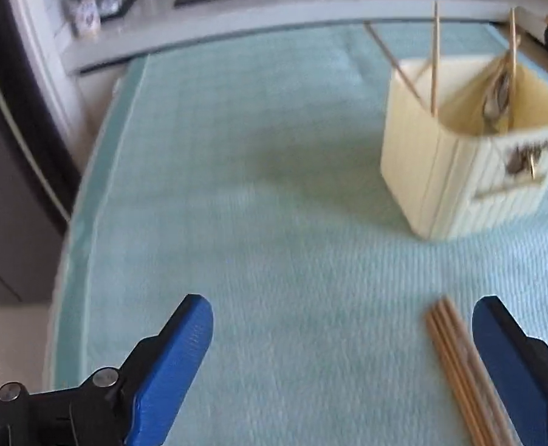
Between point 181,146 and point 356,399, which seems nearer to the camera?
point 356,399

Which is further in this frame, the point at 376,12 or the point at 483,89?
the point at 376,12

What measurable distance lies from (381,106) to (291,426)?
419 millimetres

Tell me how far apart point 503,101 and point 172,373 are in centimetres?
39.8

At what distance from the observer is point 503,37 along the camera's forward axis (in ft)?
2.075

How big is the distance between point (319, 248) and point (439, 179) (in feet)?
0.424

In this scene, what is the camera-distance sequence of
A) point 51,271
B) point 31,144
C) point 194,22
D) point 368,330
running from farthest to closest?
point 51,271, point 31,144, point 194,22, point 368,330

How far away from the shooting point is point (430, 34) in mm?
633

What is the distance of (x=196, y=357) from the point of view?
0.352 ft

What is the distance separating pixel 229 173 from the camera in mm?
430

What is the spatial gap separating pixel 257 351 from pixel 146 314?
0.364ft

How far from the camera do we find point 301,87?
1.764 ft

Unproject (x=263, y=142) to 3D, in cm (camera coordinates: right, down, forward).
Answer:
(-1.4, -10.0, 46.1)

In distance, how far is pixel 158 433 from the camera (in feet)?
0.253

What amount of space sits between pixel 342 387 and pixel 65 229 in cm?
92.4

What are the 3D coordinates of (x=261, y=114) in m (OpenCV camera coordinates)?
(-0.020, -0.148, 0.500)

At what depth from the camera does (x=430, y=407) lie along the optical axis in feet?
0.797

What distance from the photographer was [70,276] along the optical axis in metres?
0.360

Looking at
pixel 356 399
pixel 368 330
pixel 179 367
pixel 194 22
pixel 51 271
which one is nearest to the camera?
pixel 179 367

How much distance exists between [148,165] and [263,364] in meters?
0.292

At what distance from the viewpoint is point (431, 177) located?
288mm

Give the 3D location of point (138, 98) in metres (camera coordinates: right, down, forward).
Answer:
(-0.232, -0.200, 0.574)

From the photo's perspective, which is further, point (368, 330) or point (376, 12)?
point (376, 12)
